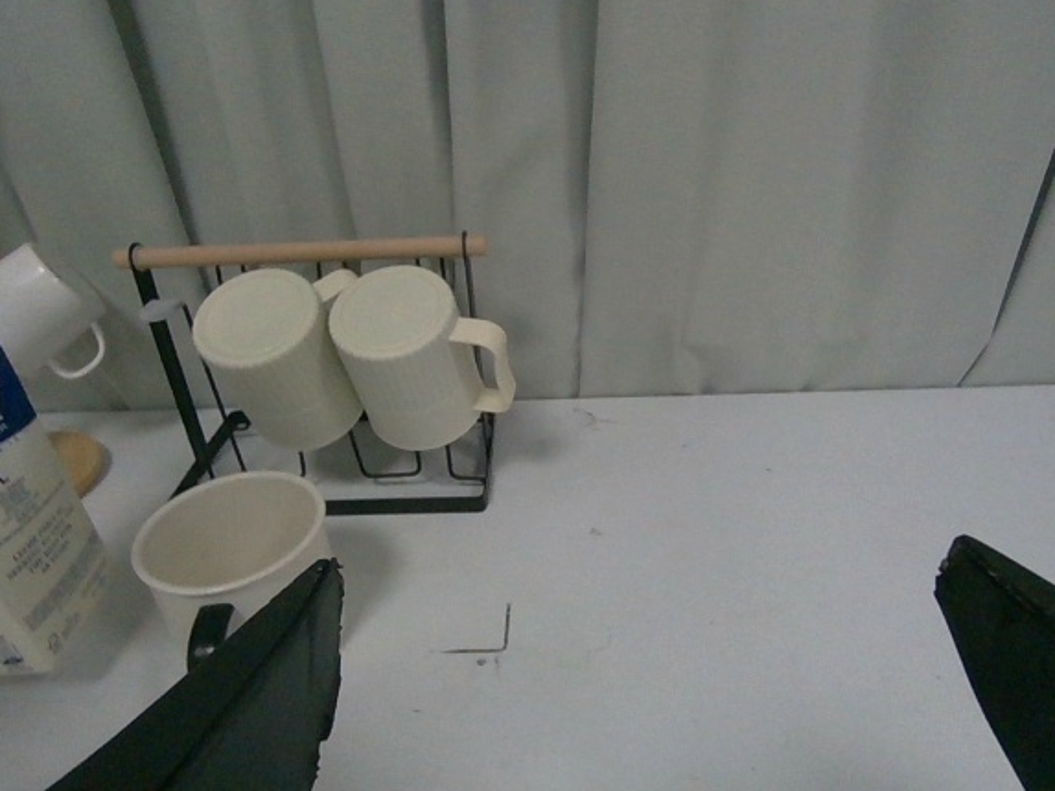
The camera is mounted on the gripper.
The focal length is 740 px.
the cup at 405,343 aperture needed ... 9 cm
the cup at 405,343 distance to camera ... 42 cm
